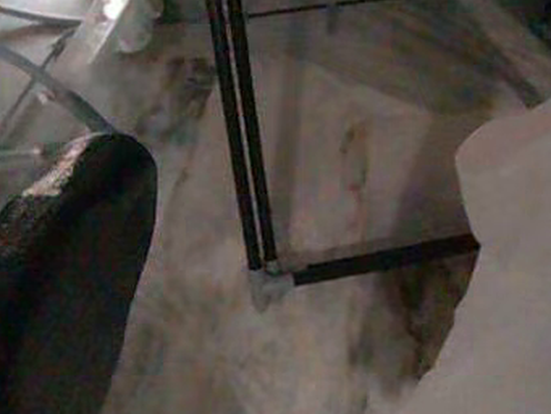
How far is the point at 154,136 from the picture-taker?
1.114 m

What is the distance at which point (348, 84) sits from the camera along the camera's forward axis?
3.839ft

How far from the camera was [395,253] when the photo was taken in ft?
2.901

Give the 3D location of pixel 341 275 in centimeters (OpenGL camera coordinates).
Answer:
(8.9, -9.0, -87.7)

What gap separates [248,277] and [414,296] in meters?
0.229

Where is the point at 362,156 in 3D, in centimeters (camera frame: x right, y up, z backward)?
(14.3, 8.2, -105.7)

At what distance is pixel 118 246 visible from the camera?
0.087 meters

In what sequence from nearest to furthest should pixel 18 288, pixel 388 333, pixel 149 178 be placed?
pixel 18 288
pixel 149 178
pixel 388 333

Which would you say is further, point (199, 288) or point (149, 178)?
point (199, 288)

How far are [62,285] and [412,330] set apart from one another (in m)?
0.836

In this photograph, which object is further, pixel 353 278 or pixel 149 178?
pixel 353 278

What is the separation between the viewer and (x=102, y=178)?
8.4cm

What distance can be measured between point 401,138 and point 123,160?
1.017m

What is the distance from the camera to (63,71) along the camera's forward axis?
972mm

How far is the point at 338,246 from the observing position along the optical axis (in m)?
0.953

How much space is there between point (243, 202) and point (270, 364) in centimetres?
20.9

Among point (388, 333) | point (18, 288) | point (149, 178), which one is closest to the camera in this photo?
point (18, 288)

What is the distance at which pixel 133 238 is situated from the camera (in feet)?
0.306

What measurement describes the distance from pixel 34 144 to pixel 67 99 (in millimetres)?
204

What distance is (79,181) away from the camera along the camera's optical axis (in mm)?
81

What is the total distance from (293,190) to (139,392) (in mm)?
363

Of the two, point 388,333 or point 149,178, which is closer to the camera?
point 149,178

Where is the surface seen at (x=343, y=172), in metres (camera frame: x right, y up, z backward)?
(0.109, 0.055, -1.037)
